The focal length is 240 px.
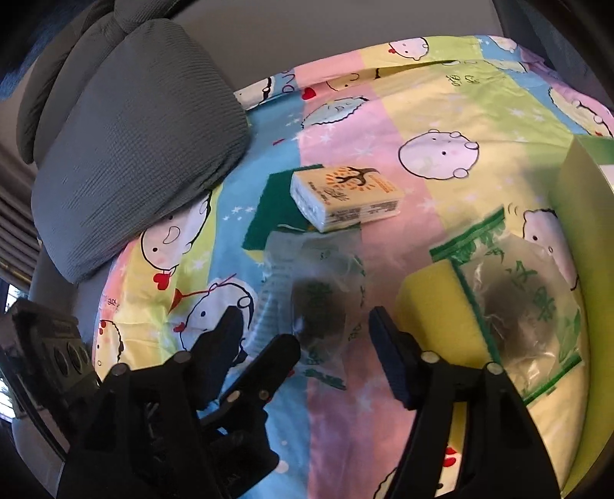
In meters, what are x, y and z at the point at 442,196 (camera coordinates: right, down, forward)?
(0.110, -0.044, 0.168)

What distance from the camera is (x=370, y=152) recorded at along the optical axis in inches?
8.83

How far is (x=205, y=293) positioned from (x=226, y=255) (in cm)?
4.8

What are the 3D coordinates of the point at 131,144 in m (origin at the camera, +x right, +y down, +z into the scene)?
(-0.249, -0.149, 0.233)

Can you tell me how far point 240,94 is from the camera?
0.37 m

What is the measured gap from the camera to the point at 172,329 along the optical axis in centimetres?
22.6

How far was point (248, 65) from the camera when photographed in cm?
32.6

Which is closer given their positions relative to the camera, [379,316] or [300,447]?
[379,316]

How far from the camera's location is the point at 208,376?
0.239 feet

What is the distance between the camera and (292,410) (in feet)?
0.48

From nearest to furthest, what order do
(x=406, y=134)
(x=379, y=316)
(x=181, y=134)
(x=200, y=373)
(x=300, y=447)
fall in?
(x=200, y=373), (x=379, y=316), (x=300, y=447), (x=406, y=134), (x=181, y=134)

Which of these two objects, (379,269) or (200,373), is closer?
(200,373)

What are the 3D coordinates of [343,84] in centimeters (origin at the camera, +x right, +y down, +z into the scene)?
(6.2, -30.5, 35.2)

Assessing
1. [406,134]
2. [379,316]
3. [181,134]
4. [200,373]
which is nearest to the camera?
[200,373]

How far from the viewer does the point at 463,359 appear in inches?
2.84

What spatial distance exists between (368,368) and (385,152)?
0.647 ft

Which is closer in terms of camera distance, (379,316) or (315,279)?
(379,316)

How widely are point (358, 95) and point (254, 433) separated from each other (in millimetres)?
402

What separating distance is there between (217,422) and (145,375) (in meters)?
0.03

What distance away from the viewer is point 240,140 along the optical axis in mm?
316

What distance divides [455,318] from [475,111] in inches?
10.09

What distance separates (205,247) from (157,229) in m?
0.16

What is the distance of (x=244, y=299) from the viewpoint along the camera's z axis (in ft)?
0.69
